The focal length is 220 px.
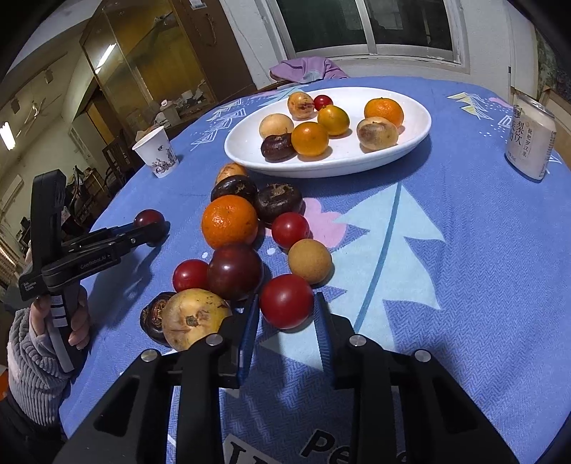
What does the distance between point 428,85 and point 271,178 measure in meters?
0.447

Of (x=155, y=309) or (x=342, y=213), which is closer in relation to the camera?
(x=155, y=309)

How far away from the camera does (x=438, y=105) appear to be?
254 millimetres

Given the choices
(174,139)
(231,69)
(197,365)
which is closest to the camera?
(197,365)

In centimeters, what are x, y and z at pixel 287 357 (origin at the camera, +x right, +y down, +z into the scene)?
(0.0, 6.7, 11.7)

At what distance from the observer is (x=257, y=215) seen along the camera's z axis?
170mm

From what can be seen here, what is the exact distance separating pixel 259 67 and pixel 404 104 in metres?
1.357

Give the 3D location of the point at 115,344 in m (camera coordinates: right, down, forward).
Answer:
(-0.170, 0.100, 0.152)

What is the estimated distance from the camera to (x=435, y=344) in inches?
3.65

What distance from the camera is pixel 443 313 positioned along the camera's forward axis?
101mm

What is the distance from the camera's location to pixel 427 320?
0.340 ft

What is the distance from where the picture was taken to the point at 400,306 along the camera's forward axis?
114 millimetres

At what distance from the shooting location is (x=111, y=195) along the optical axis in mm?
1631

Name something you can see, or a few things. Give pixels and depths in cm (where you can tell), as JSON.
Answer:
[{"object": "grey sleeve", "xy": [31, 360]}, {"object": "white oval plate", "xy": [410, 142], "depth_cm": 15.0}, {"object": "yellowish fruit", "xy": [195, 318], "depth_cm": 11.0}, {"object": "orange", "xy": [229, 221], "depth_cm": 15.3}, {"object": "drink can", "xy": [532, 142]}, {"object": "dark plum", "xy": [234, 271], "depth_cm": 12.8}]

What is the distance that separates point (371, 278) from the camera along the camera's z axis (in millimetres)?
132

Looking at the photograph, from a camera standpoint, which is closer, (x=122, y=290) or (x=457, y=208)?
(x=457, y=208)

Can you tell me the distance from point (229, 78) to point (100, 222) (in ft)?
3.847

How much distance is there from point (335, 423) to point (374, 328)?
0.059 metres
